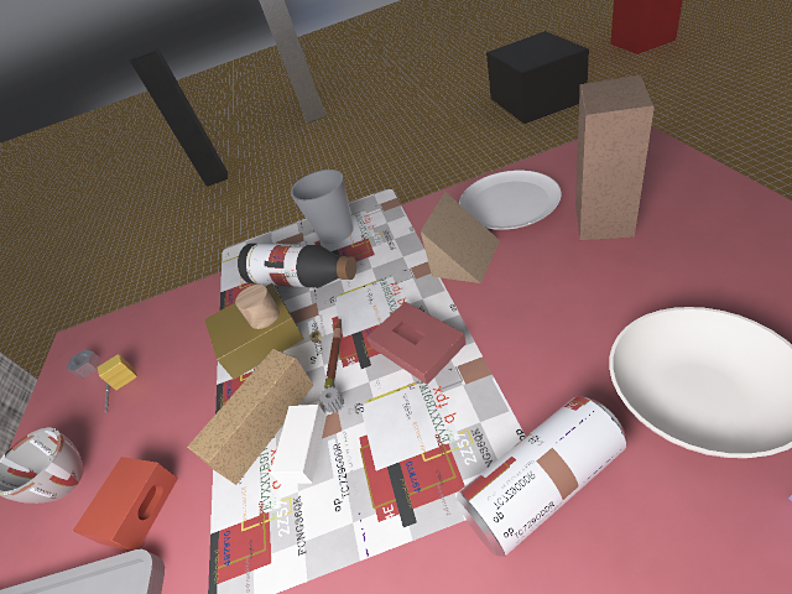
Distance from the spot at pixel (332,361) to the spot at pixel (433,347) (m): 0.117 m
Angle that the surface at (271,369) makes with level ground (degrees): 0 degrees
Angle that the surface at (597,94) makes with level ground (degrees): 0 degrees
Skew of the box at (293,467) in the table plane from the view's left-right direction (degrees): 85 degrees
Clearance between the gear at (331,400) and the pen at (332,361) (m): 0.008 m
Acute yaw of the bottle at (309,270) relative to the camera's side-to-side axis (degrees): 19 degrees
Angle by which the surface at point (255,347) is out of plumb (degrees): 1 degree
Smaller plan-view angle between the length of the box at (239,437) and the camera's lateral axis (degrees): 58 degrees
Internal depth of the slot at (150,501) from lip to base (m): 0.009 m
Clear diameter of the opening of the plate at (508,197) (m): 0.137 m
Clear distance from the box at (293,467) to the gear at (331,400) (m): 0.004 m
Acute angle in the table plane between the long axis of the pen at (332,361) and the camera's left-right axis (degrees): 88 degrees
